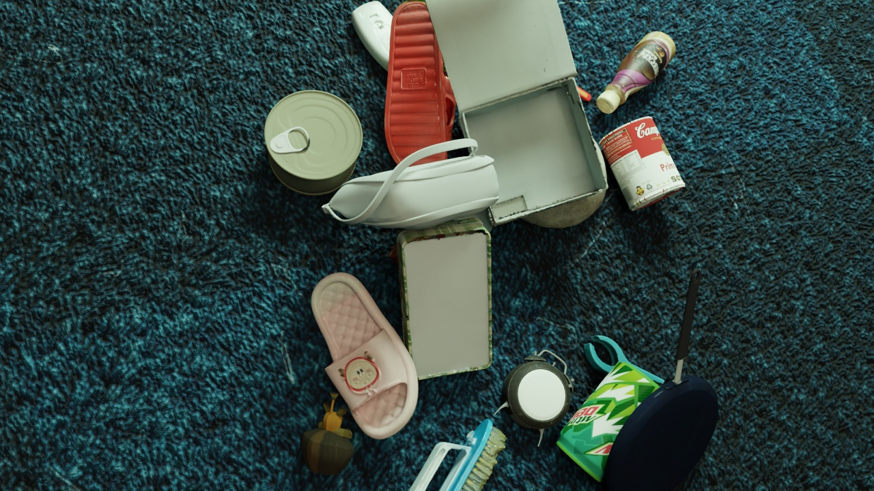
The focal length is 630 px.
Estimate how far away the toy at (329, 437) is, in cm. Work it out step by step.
Opposite edges: (330, 393), (330, 475)
Actual size ≈ 10.2 cm
Apparent size = 475 - 393 = 82 px
Distance from the camera = focal length * actual size / apparent size = 630 * 10.2 / 82 = 78.4 cm
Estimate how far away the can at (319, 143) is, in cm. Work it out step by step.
Opposite edges: (313, 90), (313, 195)
Actual size ≈ 14.5 cm
Apparent size = 195 - 90 = 105 px
Distance from the camera = focal length * actual size / apparent size = 630 * 14.5 / 105 = 87.0 cm
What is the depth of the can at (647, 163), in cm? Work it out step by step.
Opposite edges: (622, 125), (659, 201)
Actual size ≈ 12.9 cm
Apparent size = sqrt((659 - 622)^2 + (201 - 125)^2) = 85 px
Distance from the camera = focal length * actual size / apparent size = 630 * 12.9 / 85 = 95.6 cm
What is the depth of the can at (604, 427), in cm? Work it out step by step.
Opposite edges: (638, 367), (577, 464)
Actual size ≈ 15.3 cm
Apparent size = sqrt((638 - 577)^2 + (464 - 367)^2) = 115 px
Distance from the camera = focal length * actual size / apparent size = 630 * 15.3 / 115 = 83.8 cm
